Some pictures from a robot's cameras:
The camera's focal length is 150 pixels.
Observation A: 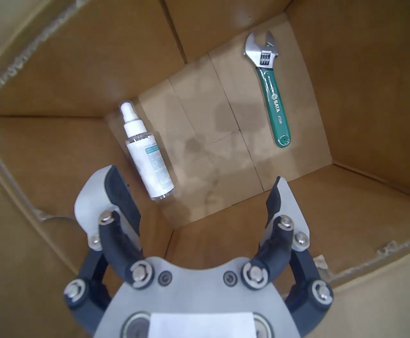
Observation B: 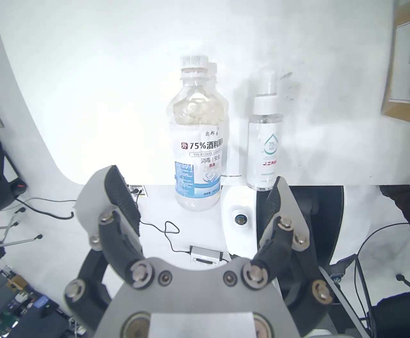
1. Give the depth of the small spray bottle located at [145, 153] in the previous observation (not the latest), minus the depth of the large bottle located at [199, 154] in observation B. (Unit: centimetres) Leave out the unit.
3.8
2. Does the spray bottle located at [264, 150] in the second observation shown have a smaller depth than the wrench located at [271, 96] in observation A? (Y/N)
Y
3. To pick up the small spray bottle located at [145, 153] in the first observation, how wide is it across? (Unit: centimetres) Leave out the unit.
3.9
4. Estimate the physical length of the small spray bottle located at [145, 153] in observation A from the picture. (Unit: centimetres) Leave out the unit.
14.3
